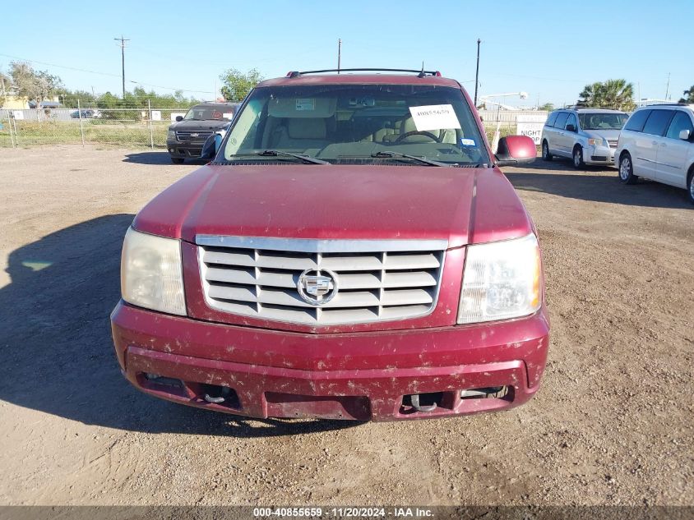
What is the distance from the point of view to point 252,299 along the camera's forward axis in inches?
99.1

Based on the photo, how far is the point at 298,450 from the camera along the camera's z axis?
2.97 metres

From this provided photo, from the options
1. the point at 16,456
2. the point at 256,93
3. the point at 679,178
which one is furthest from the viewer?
the point at 679,178

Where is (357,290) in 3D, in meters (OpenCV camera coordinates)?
(0.04, 0.13, 2.49)

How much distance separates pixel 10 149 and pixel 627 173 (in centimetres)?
2203

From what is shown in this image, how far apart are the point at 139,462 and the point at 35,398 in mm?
1048

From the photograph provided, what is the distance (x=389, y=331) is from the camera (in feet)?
8.11

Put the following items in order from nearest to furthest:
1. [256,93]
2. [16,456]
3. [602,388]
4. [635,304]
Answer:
[16,456]
[602,388]
[256,93]
[635,304]

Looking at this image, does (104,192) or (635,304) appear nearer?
(635,304)

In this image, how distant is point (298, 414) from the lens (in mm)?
2576

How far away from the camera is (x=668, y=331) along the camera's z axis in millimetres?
4467

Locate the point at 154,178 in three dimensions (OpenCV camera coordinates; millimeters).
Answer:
(-4587, -1937, 13706)

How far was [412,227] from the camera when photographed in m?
2.47

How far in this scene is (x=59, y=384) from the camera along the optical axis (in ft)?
11.9

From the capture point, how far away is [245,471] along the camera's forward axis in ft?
9.16

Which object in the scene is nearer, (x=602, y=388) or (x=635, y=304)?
(x=602, y=388)

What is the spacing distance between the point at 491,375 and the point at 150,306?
5.09ft

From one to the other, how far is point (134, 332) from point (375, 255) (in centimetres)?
113

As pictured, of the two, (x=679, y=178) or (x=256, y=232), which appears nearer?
(x=256, y=232)

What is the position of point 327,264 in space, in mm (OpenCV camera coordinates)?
(-82, 21, 2447)

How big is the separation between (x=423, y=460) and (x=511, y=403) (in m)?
0.59

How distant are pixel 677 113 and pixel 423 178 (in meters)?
10.2

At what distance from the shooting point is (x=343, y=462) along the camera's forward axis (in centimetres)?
287
